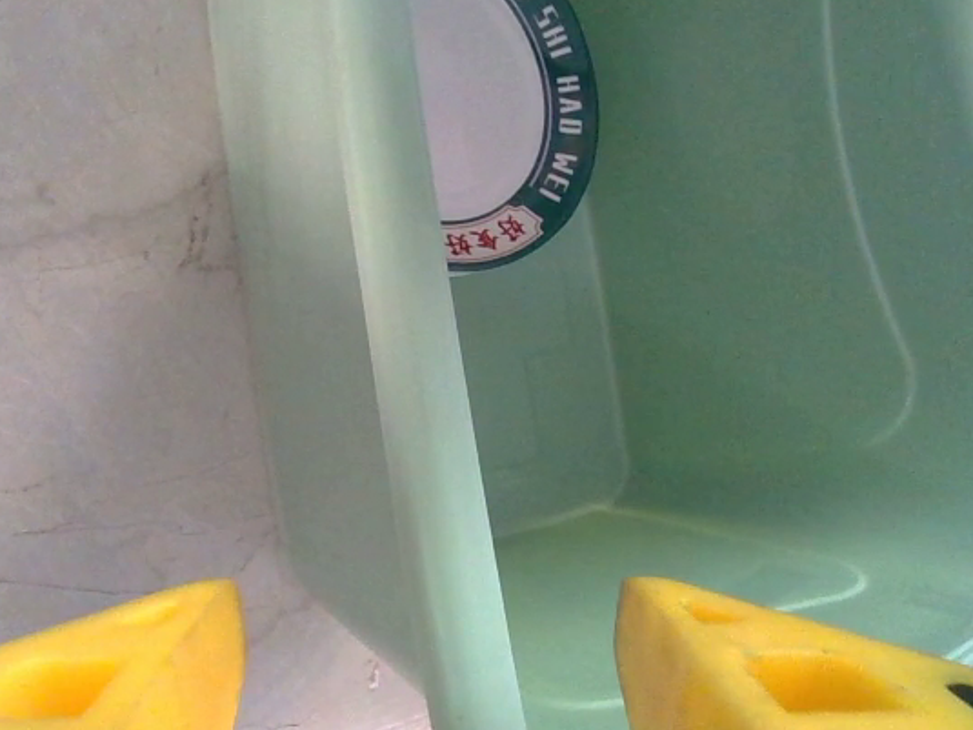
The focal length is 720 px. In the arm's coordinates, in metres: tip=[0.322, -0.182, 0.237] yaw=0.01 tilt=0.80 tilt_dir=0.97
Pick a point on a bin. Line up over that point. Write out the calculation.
Bin: pixel (739, 388)
Going straight down, the gripper lands at: (144, 523)
Error right in the picture ≈ 0.246 m
Error up in the picture ≈ 0.057 m
Picture right, in the arm's axes = (cos(yaw), sin(yaw)) = (cos(0.01), sin(0.01)) = (1.000, 0.010)
Picture up, in the arm's axes = (-sin(yaw), cos(yaw)) = (-0.010, 1.000)
Move = error right · picture right + error up · picture up = 0.246 · (1.000, 0.010) + 0.057 · (-0.010, 1.000) = (0.245, 0.059) m
Target = tip + move = (0.322, -0.182) + (0.245, 0.059) = (0.567, -0.123) m
Distance to move = √(0.245² + 0.059²) = 0.252 m
Lined up already (within 0.02 m)? 0.252 ≥ 0.02, so no
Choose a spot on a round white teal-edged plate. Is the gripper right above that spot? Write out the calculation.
Round white teal-edged plate: pixel (504, 66)
Going straight down, the gripper lands at: (144, 523)
Error right in the picture ≈ 0.147 m
Error up in the picture ≈ 0.215 m
Picture right, in the arm's axes = (cos(yaw), sin(yaw)) = (cos(0.01), sin(0.01)) = (1.000, 0.010)
Picture up, in the arm's axes = (-sin(yaw), cos(yaw)) = (-0.010, 1.000)
Move = error right · picture right + error up · picture up = 0.147 · (1.000, 0.010) + 0.215 · (-0.010, 1.000) = (0.145, 0.216) m
Target = tip + move = (0.322, -0.182) + (0.145, 0.216) = (0.467, 0.034) m
Distance to move = √(0.145² + 0.216²) = 0.260 m
Lined up (within 0.02 m)? 0.260 ≥ 0.02, so no
